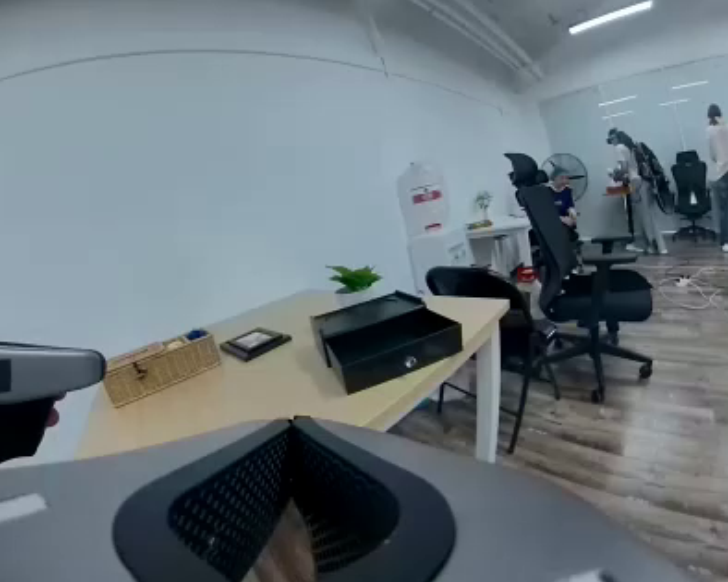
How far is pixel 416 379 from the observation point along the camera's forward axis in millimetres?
479

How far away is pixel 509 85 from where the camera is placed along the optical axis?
377.8cm

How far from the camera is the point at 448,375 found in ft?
1.788

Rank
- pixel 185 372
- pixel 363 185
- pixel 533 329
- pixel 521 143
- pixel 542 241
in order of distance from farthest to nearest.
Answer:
pixel 521 143, pixel 363 185, pixel 542 241, pixel 533 329, pixel 185 372

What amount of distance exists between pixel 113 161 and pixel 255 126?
714mm

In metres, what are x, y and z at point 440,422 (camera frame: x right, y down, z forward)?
(0.411, 0.666, 1.387)

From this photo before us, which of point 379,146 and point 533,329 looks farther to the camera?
point 379,146

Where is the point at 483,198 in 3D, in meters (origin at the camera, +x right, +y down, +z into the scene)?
(1.149, -0.857, 2.581)

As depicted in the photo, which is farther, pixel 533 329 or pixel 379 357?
pixel 533 329

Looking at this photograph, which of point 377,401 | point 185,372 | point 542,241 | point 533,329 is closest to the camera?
point 377,401

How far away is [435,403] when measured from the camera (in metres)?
1.544

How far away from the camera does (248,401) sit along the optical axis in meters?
0.482

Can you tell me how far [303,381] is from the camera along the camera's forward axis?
53.4 cm

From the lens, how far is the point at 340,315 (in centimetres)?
67.2

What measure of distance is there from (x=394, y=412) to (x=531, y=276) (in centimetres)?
175.0

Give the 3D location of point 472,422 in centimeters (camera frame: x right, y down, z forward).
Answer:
(56.1, 65.0, 134.6)

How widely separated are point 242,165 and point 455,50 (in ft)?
10.417

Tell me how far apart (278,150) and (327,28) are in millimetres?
1163

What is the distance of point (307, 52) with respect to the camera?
141.8 centimetres

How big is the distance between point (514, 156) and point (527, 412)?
1.297 metres

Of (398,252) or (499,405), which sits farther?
(398,252)

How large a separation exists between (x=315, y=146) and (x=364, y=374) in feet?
4.633

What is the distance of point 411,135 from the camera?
2047 millimetres
